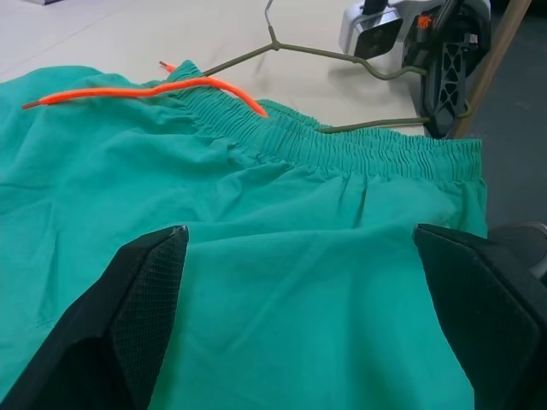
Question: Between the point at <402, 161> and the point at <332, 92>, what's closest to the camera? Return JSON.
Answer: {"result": "point at <402, 161>"}

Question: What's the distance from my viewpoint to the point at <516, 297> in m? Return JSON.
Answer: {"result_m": 0.062}

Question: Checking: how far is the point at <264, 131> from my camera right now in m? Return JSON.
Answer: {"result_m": 0.203}

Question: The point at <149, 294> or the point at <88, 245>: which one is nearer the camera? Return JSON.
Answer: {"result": "point at <149, 294>"}

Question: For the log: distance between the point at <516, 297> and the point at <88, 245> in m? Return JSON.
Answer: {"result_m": 0.167}

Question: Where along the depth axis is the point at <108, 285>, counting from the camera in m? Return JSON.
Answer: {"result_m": 0.066}

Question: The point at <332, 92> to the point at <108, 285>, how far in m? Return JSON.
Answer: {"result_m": 0.230}

